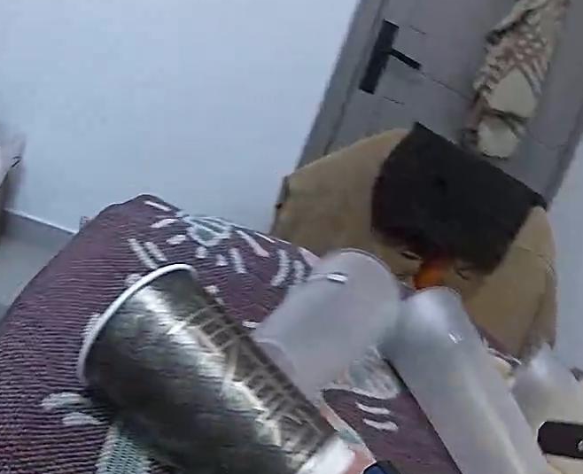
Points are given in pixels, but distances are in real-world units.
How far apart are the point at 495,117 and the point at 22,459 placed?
1.673 meters

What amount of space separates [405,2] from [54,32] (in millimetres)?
1111

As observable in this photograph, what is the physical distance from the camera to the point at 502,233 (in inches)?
38.76

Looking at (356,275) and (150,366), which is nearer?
(150,366)

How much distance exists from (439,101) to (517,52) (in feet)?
1.071

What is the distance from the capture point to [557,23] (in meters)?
1.520

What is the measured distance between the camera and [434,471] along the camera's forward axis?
37.1cm

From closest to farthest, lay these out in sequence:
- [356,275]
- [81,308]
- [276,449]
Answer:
[276,449] < [81,308] < [356,275]

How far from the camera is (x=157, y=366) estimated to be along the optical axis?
0.250 meters

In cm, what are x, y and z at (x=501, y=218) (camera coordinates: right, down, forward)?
(40.8, -4.6, 99.3)

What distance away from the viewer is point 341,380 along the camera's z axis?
42.5 cm

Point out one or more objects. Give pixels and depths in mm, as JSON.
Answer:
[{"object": "dark metallic cup", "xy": [211, 400], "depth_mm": 245}]

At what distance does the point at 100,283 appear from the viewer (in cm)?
37.0

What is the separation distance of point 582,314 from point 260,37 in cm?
128.0

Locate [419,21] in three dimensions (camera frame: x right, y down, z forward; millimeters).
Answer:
(442, -682, 1623)

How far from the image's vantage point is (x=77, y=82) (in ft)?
5.319

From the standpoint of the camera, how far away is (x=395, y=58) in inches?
65.47

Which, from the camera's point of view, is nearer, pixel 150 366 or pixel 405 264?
pixel 150 366
